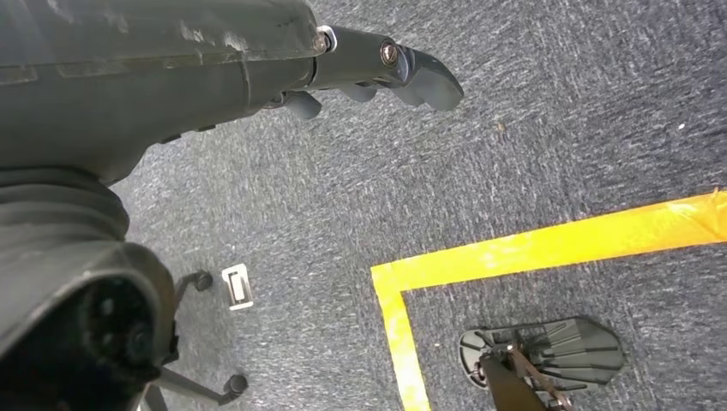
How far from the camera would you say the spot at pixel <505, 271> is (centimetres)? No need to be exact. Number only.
58
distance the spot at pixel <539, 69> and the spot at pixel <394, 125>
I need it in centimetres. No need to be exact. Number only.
25
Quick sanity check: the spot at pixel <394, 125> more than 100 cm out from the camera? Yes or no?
no
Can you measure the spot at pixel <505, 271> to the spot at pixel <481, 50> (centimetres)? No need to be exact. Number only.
35
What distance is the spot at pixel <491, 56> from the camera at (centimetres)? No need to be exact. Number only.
58
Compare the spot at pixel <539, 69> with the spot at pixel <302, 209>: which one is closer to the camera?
spot at pixel <539, 69>
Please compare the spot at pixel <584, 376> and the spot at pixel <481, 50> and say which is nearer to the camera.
spot at pixel <584, 376>
